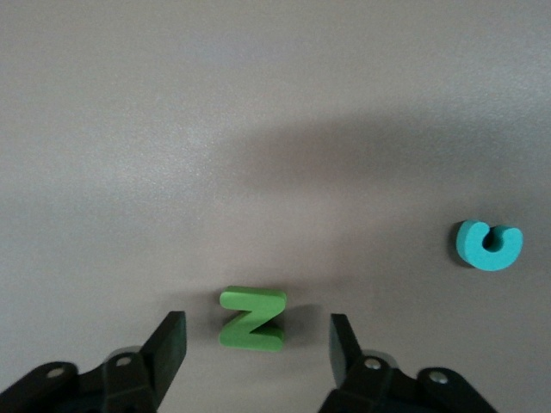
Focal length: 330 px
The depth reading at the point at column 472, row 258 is 149 millimeters.
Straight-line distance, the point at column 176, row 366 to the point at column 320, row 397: 79 millimeters.
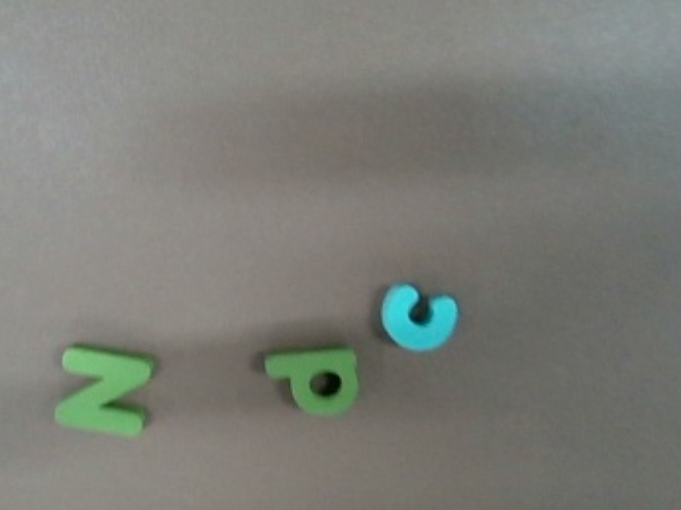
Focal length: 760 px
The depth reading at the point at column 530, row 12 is 269 millimeters.
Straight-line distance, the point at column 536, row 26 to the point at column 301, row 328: 131 millimeters.
